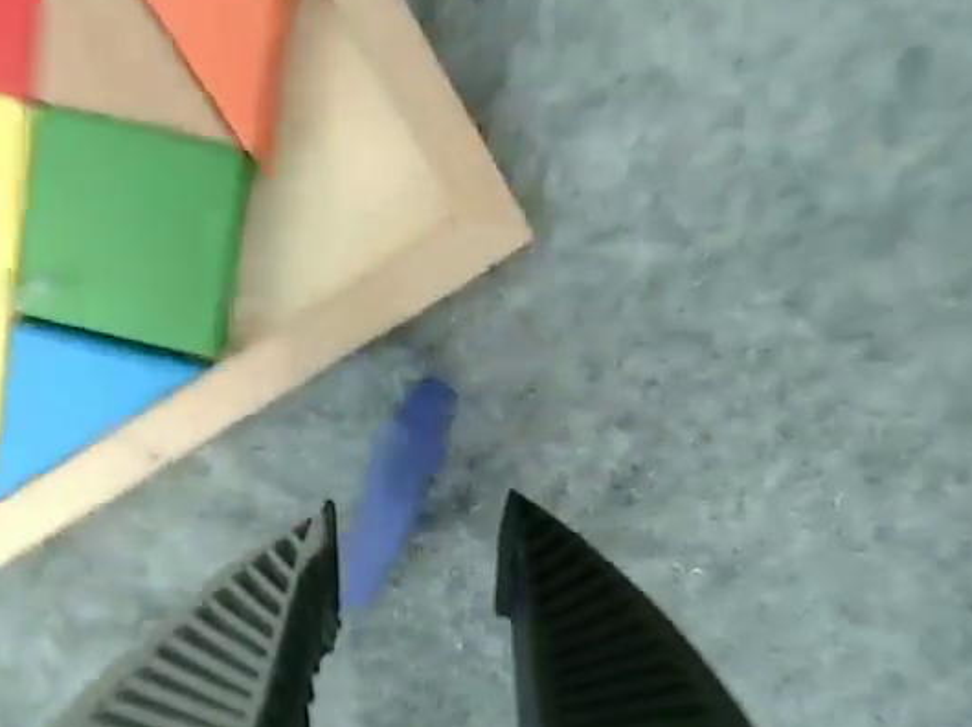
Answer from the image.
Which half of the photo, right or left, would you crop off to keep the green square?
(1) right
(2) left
1
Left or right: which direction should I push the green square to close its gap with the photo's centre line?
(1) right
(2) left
1
